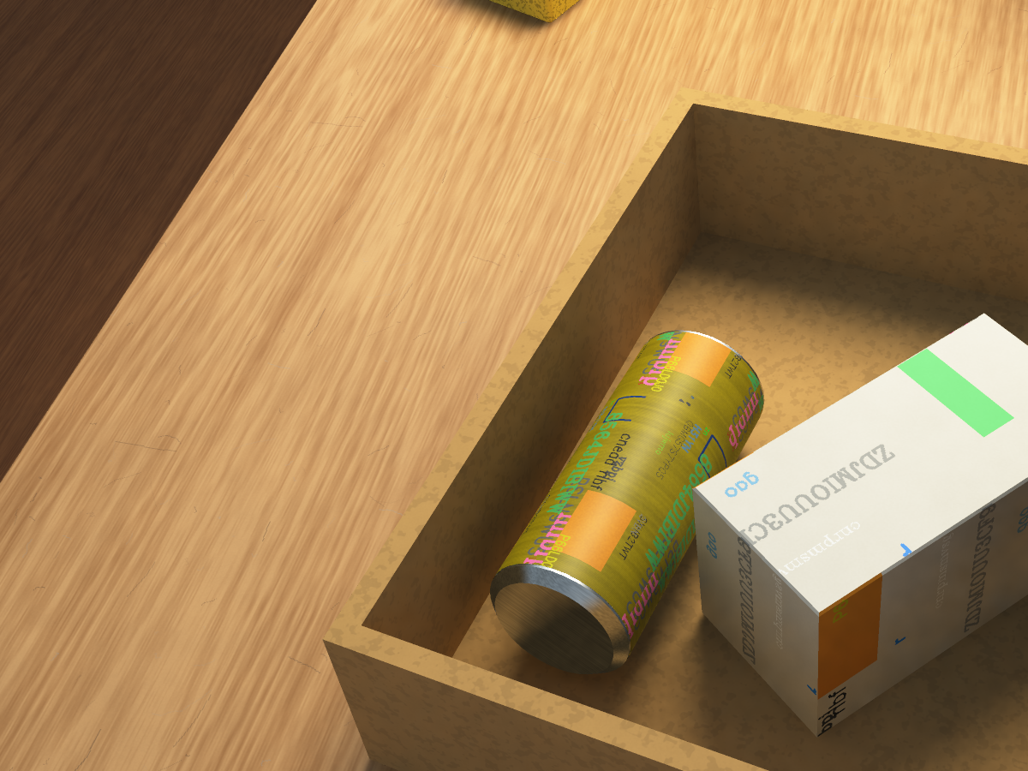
Could you tell me how far apart the box at pixel (x=875, y=527) and the can at pixel (x=626, y=505) really are? Answer in millimeters. Roughly is fine.
86 millimetres

Could you check if the can at pixel (x=626, y=505) is closer to the camera than 1000 millimetres? Reply YES or NO.
YES

Between pixel (x=972, y=582) and pixel (x=592, y=190), which is nearer the lens?
pixel (x=972, y=582)

Does the box at pixel (x=875, y=527) appear closer to the camera than pixel (x=640, y=203) in this picture? Reply YES or NO.
YES

Could you estimate how far pixel (x=505, y=337) is from the camera? Answer in millimeters. Roughly is fine.
682 millimetres

How far does pixel (x=199, y=650) lie from the point of view of this shot? Answer in millimeters. Roughly is fine.
589 millimetres

Now find how far pixel (x=505, y=337) is from pixel (x=640, y=203). Answer in millimeters. Roughly is fine.
93 millimetres

